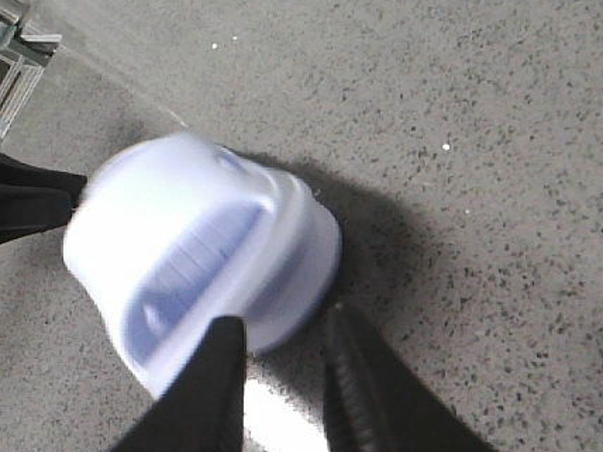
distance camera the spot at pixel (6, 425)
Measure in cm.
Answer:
50.0 cm
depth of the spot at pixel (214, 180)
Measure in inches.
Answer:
11.2 in
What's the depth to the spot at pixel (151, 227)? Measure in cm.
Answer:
28.5 cm
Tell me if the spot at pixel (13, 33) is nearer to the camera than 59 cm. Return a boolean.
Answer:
false
